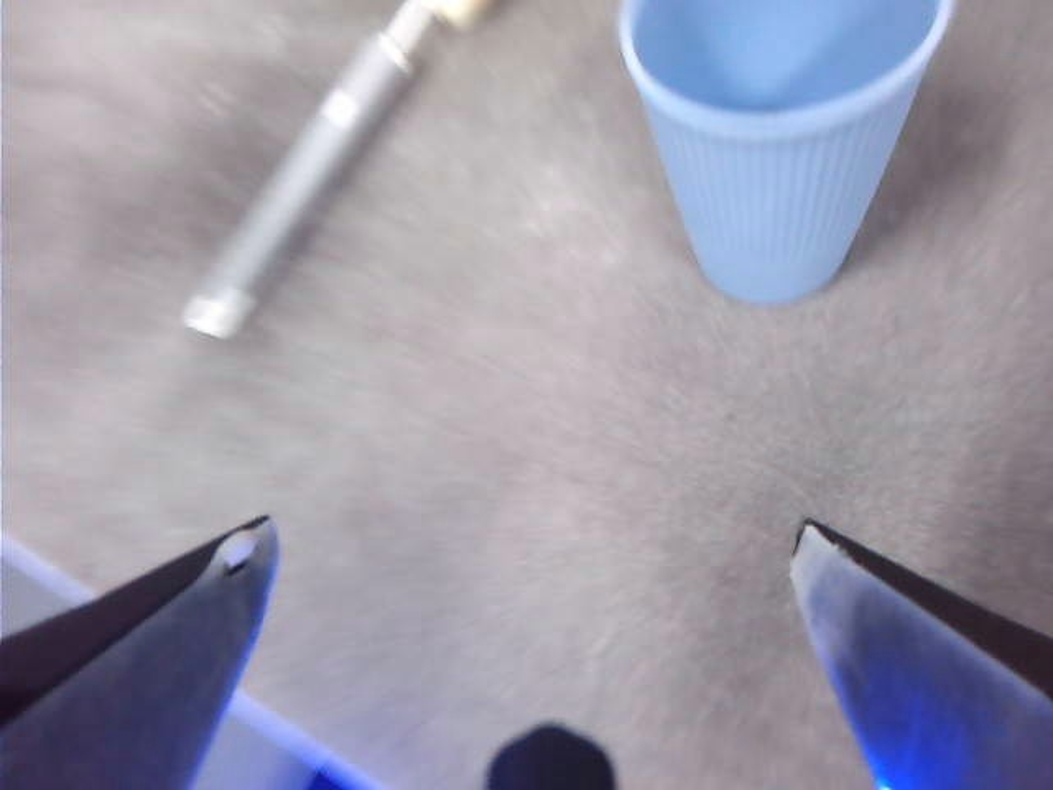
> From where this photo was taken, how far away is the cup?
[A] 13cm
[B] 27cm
B
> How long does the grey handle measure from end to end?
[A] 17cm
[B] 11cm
A
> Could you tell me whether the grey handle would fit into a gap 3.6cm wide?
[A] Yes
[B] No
A
